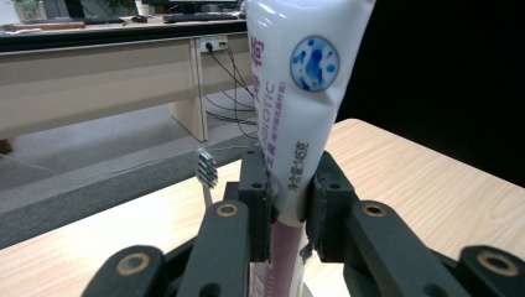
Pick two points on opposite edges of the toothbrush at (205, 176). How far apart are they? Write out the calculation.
True size ~ 1.5 cm
Opposite edges: (197, 176), (217, 176)
Apparent size = 217 - 197 = 20 px
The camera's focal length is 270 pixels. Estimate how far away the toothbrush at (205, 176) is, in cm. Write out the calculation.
Depth = focal length * true size / apparent size = 270 * 1.5 / 20 = 20.2 cm
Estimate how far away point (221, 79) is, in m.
1.68
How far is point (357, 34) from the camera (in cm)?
6.1
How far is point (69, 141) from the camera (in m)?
1.82
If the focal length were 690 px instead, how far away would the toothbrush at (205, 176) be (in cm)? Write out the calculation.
Depth = focal length * true size / apparent size = 690 * 1.5 / 20 = 51.8 cm
